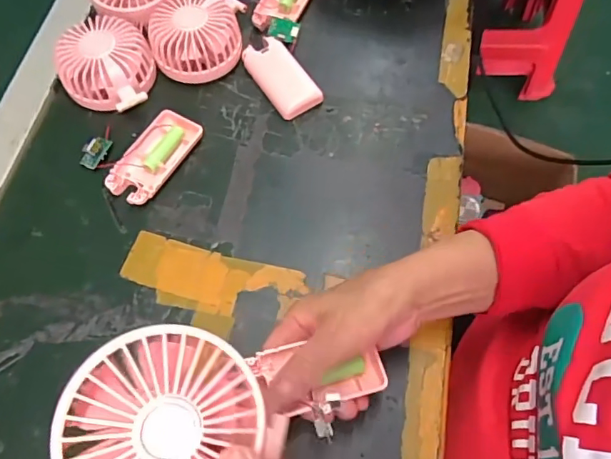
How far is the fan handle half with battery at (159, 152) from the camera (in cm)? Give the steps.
Endpoints: (182, 116), (116, 196)
Real size ≈ 9.4 cm
Size in the image = √((182 − 116)² + (196 − 116)²) = 104 px
Focal length ≈ 510 px
Distance = focal length × real size ÷ size in the image = 510 × 9.4 ÷ 104 = 46.1 cm
